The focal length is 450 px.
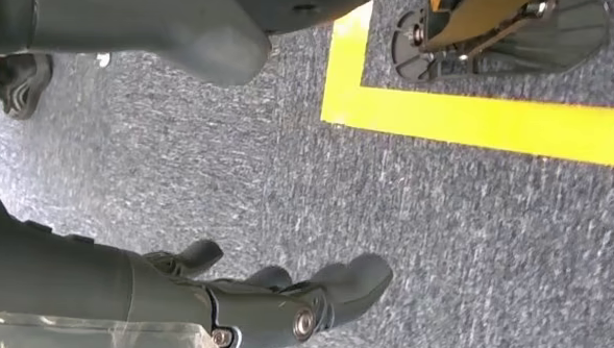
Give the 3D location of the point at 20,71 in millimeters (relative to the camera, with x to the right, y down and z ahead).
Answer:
(-782, -281, 1149)

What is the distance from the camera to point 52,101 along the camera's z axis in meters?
1.125

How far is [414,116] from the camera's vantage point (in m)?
0.619

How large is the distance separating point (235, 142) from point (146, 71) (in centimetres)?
29.4

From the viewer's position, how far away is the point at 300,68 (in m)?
0.717

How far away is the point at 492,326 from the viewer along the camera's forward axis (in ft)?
1.883

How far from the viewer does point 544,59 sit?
523 mm

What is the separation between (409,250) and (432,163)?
0.405 ft

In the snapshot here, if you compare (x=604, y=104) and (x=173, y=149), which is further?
(x=173, y=149)

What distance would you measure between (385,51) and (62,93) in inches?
34.36

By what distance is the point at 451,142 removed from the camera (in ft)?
1.952

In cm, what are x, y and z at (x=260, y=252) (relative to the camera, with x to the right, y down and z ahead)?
(-8.1, 13.4, 76.3)

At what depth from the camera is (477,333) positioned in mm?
584

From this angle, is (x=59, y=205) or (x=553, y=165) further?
(x=59, y=205)

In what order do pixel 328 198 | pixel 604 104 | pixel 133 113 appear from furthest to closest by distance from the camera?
pixel 133 113 > pixel 328 198 > pixel 604 104

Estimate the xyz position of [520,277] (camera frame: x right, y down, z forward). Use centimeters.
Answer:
(25.2, 12.3, 55.7)

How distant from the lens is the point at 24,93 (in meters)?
1.163

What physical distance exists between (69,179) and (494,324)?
38.87 inches

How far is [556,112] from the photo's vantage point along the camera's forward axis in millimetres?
532

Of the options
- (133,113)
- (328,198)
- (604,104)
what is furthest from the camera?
(133,113)

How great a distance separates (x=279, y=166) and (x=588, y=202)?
1.376 ft

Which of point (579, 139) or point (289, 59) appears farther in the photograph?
point (289, 59)

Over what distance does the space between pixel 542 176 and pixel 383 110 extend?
21.4 centimetres
